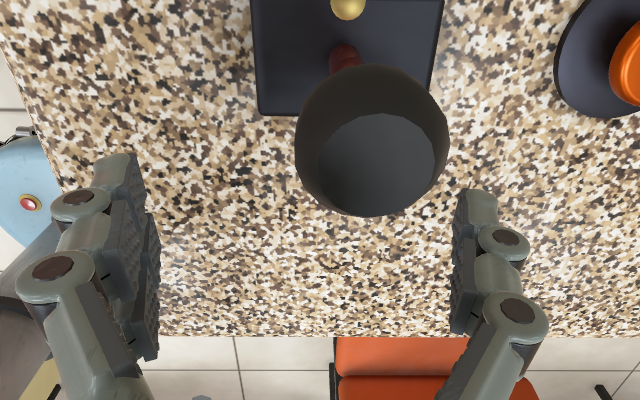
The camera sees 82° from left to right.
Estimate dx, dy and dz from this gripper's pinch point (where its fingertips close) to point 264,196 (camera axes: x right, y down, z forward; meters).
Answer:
(-0.037, -0.005, 0.142)

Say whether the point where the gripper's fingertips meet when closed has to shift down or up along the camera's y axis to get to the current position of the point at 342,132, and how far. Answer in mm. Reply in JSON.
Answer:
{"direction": "up", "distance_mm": 17}

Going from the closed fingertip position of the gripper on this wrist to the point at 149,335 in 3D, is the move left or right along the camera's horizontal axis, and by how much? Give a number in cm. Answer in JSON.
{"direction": "left", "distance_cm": 4.3}

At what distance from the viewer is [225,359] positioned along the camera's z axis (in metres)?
1.625

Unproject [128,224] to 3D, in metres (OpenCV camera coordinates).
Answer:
(-0.053, 0.007, 0.103)

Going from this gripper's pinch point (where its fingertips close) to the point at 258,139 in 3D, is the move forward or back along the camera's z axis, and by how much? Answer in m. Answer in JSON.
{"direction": "forward", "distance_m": 0.116}

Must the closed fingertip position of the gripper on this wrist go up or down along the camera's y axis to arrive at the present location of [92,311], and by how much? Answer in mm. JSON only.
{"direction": "down", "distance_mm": 20}

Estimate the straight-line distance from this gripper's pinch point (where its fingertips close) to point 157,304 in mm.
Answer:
62

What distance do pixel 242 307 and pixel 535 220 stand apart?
0.886ft

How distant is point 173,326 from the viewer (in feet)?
1.217

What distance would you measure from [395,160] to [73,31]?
0.763 feet

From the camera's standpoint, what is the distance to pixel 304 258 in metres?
0.323

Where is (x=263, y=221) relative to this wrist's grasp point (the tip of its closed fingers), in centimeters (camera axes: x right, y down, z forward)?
(-4.0, 1.5, 15.5)

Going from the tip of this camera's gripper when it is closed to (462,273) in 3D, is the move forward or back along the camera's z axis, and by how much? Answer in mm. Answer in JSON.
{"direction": "back", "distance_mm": 41}

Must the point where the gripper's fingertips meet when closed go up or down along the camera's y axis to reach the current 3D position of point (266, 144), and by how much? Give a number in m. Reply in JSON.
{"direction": "up", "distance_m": 0.042}

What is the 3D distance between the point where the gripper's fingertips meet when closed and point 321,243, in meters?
0.172

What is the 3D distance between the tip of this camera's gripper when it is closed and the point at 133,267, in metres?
0.065

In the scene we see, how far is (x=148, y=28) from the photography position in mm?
222

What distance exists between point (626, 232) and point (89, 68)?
1.390 ft

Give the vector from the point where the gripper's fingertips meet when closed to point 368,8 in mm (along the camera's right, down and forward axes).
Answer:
(28, -89, 23)
